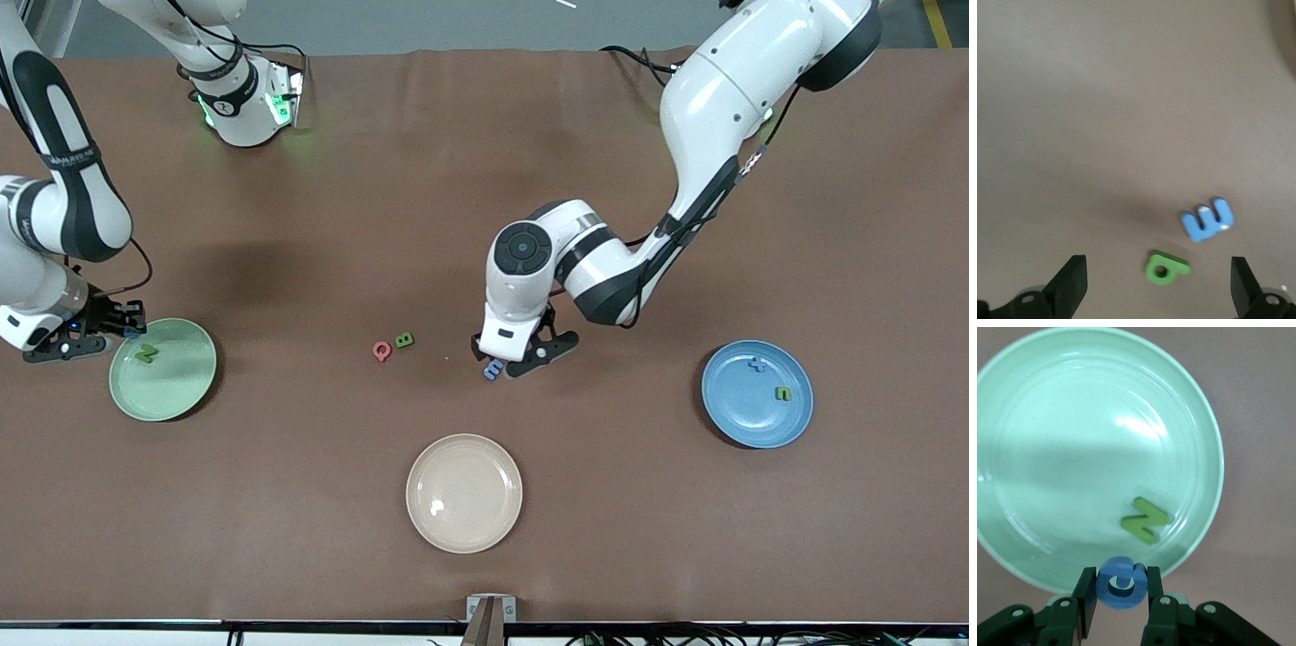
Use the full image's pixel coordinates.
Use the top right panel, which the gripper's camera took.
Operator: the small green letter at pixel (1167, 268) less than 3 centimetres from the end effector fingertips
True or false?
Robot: False.
